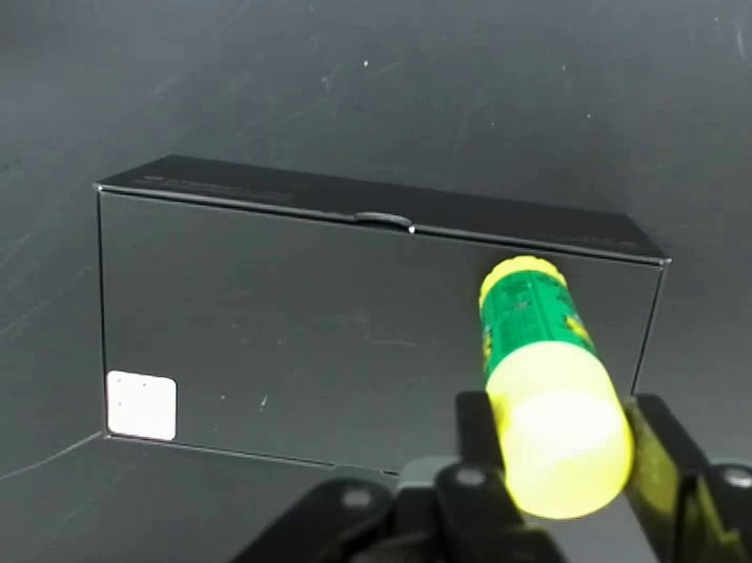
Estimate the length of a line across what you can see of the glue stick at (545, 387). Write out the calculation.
True size ≈ 2.7 cm
Edges: (490, 399), (607, 374)
Size in the image = √((607 − 490)² + (399 − 374)²) = 120 px
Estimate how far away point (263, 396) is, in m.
0.29
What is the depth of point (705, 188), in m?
0.33
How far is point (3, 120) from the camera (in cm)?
33.5
